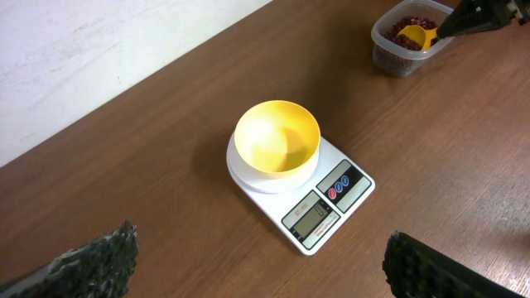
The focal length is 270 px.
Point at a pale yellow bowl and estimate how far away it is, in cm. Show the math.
Position in the image: (277, 135)
Edge pixels: (254, 107), (301, 168)
Apparent size = sqrt((301 - 254)^2 + (168 - 107)^2) = 77 px
Actual size ≈ 11.5 cm
Distance = focal length * actual size / apparent size = 270 * 11.5 / 77 = 40.3 cm
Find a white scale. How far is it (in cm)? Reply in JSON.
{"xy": [310, 201], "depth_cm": 38.9}
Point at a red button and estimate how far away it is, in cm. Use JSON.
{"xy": [332, 193], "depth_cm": 39.5}
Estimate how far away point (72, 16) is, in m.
0.416
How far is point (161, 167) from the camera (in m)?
0.460
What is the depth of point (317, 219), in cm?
37.8
